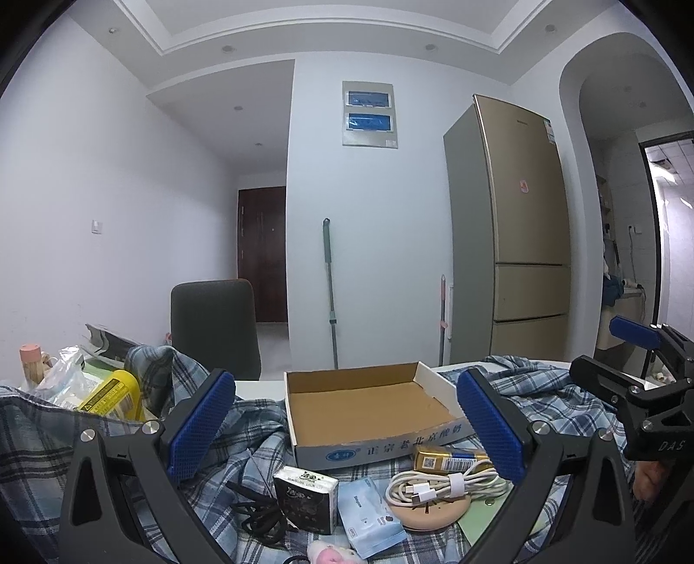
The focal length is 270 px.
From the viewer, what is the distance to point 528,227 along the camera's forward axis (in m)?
0.967

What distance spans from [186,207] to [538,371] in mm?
2994

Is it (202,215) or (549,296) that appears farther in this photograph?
(202,215)

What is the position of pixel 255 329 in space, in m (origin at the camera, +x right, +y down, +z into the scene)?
(-0.403, 0.163, 1.120)

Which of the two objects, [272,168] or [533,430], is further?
[272,168]

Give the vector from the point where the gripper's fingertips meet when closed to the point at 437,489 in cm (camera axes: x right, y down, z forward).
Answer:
(8.0, 13.8, 4.7)

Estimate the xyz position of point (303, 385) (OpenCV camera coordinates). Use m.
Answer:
(-0.070, 0.149, 0.412)

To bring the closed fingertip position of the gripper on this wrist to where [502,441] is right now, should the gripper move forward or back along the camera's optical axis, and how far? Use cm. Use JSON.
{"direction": "back", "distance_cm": 6.4}

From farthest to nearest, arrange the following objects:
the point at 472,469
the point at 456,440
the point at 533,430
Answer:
the point at 456,440
the point at 472,469
the point at 533,430

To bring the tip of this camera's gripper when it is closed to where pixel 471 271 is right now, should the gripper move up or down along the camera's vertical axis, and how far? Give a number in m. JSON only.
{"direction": "up", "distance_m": 0.144}

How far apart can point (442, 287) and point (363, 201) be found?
64.6 centimetres

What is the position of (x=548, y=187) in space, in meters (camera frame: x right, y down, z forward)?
(0.983, -0.516, 0.948)

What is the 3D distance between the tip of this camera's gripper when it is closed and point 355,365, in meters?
1.431

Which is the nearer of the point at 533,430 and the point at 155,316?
the point at 533,430

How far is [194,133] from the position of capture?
2182 millimetres

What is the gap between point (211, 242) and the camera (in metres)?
3.041

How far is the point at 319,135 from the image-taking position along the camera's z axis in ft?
4.484

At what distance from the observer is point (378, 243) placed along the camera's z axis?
145.3 cm

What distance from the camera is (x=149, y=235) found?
68.23 inches

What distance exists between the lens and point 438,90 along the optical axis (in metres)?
1.360

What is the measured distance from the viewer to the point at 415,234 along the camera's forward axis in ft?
4.781

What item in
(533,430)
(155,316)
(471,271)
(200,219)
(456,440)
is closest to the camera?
(533,430)

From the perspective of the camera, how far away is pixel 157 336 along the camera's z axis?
1.851 metres

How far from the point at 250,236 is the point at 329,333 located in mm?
3095

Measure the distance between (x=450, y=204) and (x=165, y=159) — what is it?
2.395 m

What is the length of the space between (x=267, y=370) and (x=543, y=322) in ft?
7.601

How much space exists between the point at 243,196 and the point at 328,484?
444.1 centimetres
